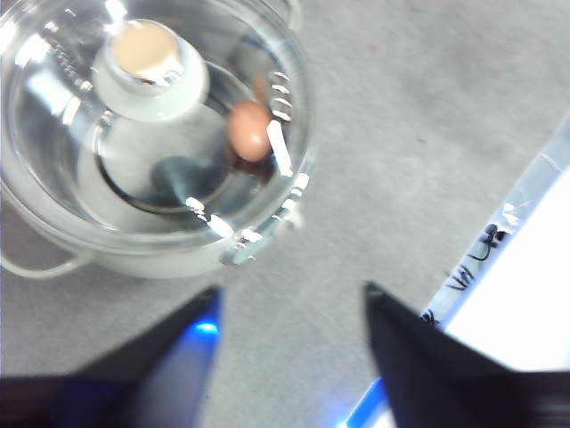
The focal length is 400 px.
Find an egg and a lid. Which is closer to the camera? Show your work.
Egg: at (250, 118), depth ≈ 37.2 cm
Lid: at (155, 116), depth ≈ 26.7 cm
Compare the depths: 26.7 < 37.2
Closer: lid
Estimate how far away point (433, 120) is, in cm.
50.4
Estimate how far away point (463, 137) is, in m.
0.505
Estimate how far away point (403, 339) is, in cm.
9.6
